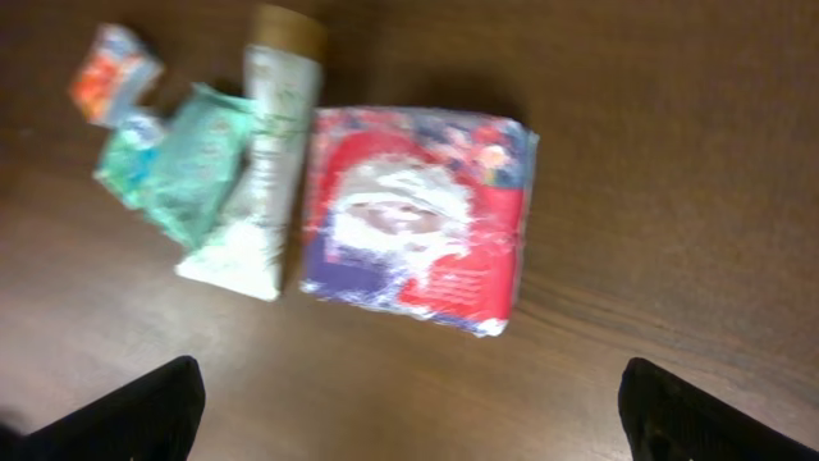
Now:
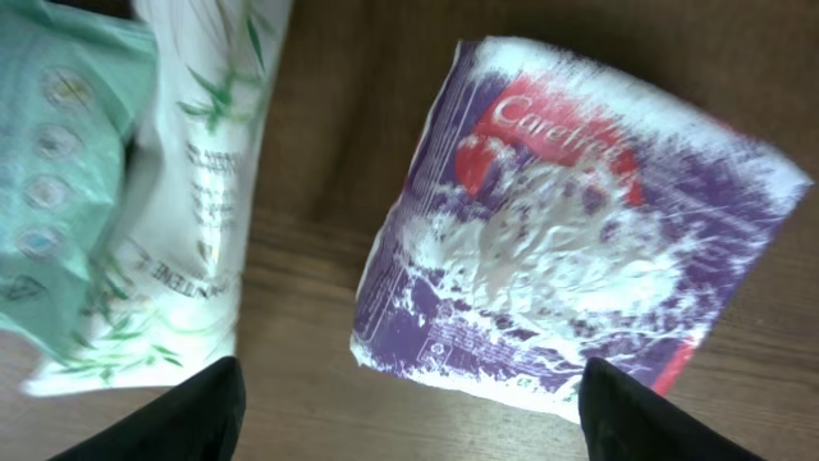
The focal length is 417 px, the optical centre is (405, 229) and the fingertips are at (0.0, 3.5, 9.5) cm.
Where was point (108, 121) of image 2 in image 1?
[232, 142]
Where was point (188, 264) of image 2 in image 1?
[248, 209]
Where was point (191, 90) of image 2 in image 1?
[258, 123]
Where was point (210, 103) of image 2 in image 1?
[265, 129]
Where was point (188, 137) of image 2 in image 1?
[254, 145]
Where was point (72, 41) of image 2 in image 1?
[224, 108]
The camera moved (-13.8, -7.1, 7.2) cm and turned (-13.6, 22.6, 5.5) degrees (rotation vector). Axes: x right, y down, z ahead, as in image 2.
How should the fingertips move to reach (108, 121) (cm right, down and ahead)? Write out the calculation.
Match in image 1: (232, 142)
Lens distortion: small
Corrected for the turn = (232, 142) rotated by (13.6, -22.6, -5.5) degrees = (-67, 15)
Parallax in x = -67 - 108 = -175 px
Pixels from centre = -67 - 405 = -472 px
Depth = (focal length · move right - pixels from centre · move ahead) / parallax = (417 · (-13.8) - (-472) · 7.2) / (-175) = (-5754.6 - (-3398.4)) / (-175) = -2356.2 / (-175) = 13.5 cm
Right of the camera ≈ -9.8 cm
Down from the camera ≈ -3.5 cm
From the fingertips = (right, down, depth) - fingertips = (-9.8, -3.5, 13.5) - (0.0, 3.5, 9.5) = (-9.8, -7.0, 4.0) cm
If I closed now, would that point be between the fingertips? no
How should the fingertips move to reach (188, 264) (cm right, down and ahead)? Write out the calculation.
Match in image 1: (248, 209)
Lens distortion: small
Corrected for the turn = (248, 209) rotated by (13.6, -22.6, -5.5) degrees = (-9, 115)
Parallax in x = -9 - 188 = -197 px
Pixels from centre = -9 - 405 = -414 px
Depth = (focal length · move right - pixels from centre · move ahead) / parallax = (417 · (-13.8) - (-414) · 7.2) / (-197) = (-5754.6 - (-2980.8)) / (-197) = -2773.8 / (-197) = 14.1 cm
Right of the camera = (x - centre x) · depth / focal length = (188 - 405) · 14.1 / 417 = -7.3 cm
Down from the camera = (y - centre y) · depth / focal length = (264 - 229) · 14.1 / 417 = 1.2 cm
From the fingertips = (right, down, depth) - fingertips = (-7.3, 1.2, 14.1) - (0.0, 3.5, 9.5) = (-7.3, -2.3, 4.6) cm
If I closed now, would that point be between the fingertips? no
